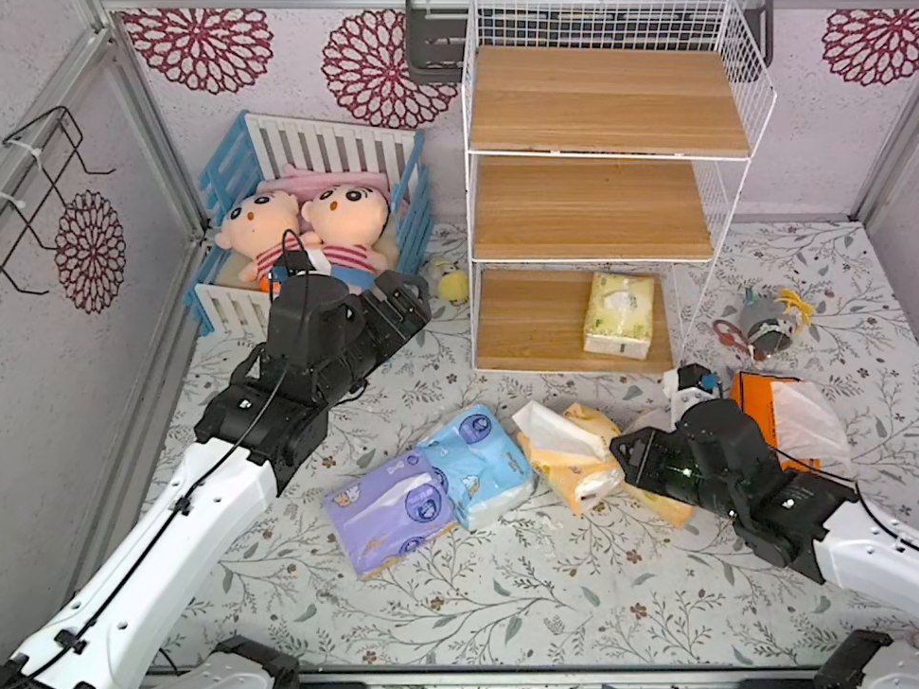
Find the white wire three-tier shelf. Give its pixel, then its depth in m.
(609, 136), 0.740 m
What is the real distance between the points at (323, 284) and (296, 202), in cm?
51.6
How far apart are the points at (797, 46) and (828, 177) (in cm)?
28.8
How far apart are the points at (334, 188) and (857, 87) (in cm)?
81.7
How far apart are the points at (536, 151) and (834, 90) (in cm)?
62.9
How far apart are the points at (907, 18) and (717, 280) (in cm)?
46.2
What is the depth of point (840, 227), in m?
1.240
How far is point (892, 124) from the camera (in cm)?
114.7
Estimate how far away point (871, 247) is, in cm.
120.1
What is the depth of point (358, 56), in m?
1.046
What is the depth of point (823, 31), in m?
1.026
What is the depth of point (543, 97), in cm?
79.1
